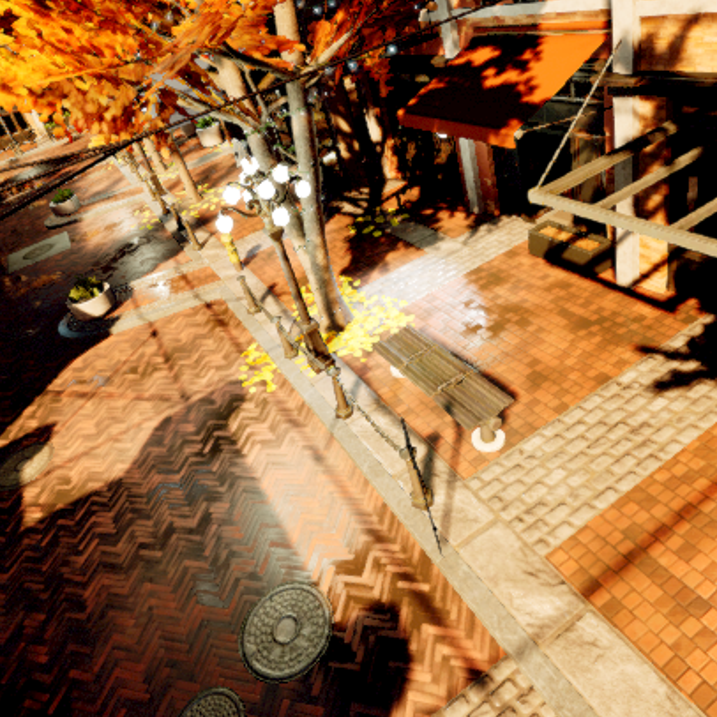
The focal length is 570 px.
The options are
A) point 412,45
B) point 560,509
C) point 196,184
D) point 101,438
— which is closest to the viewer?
point 560,509

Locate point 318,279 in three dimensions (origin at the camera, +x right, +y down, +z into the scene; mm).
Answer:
(-688, -1398, 9655)

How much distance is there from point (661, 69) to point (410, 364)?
5.04 m

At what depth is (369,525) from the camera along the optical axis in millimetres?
7169

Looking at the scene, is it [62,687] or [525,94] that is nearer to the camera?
[62,687]

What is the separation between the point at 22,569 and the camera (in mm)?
8016

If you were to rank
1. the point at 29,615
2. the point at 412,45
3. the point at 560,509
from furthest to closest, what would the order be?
the point at 412,45
the point at 29,615
the point at 560,509

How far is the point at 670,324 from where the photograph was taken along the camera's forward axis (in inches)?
329

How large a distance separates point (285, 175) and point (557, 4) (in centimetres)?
491

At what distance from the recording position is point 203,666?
20.9ft

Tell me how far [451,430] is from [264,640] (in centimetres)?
336

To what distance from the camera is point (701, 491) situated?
6.32 meters

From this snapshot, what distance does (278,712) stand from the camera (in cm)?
584

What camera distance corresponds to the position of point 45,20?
4640mm

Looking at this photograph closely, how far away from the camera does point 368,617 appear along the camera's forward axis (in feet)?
20.7

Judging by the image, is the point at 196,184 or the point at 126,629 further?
the point at 196,184

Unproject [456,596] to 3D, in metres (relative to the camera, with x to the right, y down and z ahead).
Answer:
(1.02, 2.43, 6.25)

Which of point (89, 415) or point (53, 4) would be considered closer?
point (53, 4)

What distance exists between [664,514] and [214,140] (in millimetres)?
22309

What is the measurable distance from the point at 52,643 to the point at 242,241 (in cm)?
1000

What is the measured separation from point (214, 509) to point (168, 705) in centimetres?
234

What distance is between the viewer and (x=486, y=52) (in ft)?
30.6

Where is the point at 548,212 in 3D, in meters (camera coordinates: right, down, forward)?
(4.10, -3.19, 11.99)
